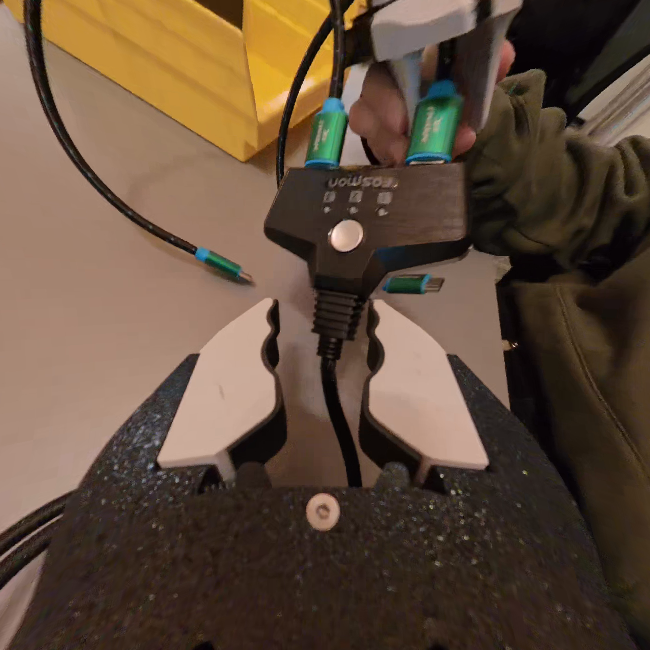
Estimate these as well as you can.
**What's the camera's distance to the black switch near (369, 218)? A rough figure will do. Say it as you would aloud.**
One hundred ten millimetres

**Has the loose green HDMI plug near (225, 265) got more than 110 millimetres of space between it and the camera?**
Yes

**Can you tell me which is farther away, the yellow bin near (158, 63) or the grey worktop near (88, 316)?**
The yellow bin

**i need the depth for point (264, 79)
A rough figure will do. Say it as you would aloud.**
Three hundred forty-nine millimetres

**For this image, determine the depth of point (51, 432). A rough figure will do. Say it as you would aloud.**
One hundred forty-eight millimetres

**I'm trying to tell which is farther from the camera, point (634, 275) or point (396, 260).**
Point (634, 275)

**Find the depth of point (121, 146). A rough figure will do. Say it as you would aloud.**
Two hundred forty-five millimetres

